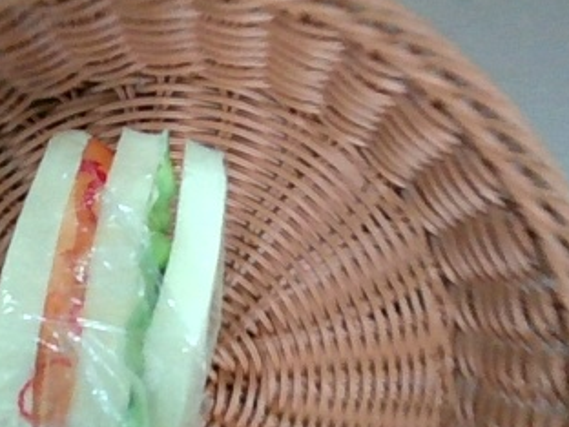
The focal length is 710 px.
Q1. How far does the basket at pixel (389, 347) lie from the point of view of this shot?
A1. It's about 0.262 m away.

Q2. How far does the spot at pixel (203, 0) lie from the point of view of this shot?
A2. It's about 0.208 m away.

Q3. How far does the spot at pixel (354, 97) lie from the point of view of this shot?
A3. It's about 0.232 m away.

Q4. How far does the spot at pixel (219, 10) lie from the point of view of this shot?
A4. It's about 0.212 m away.

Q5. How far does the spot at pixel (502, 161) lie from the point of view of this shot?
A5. It's about 0.217 m away.

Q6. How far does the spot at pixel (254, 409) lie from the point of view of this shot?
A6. It's about 0.265 m away.

